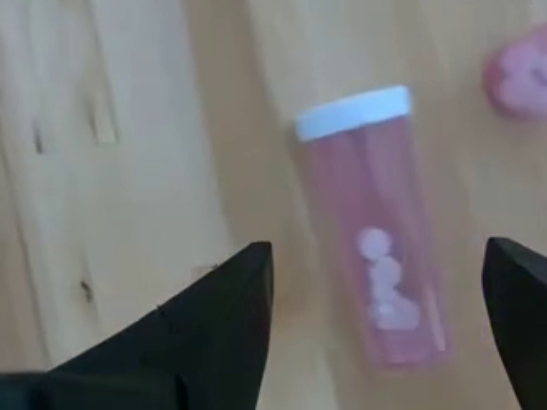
Tell me the distance from the viewpoint to the point at <328, 305>.
(a) 48.2 cm
(b) 28.8 cm
(c) 80.7 cm
=> (b)
Tell me the distance between the point at <264, 394> and the point at <280, 112>.
(a) 8.5 cm
(b) 14.8 cm
=> (b)
distance from camera to the point at <139, 206>?
(a) 47.5 cm
(b) 139.0 cm
(c) 81.2 cm
(d) 27.7 cm
=> (d)
